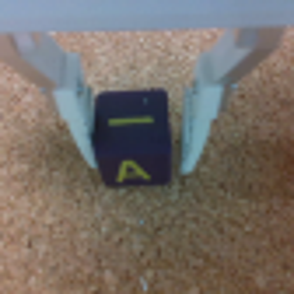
Operator: Is the width of the purple block near (x=131, y=141) above 8 cm?
Robot: No
Operator: Estimate the distance between the camera and the purple block near (x=131, y=141). No need to be exact.
Robot: It's roughly 16 cm from the lens.
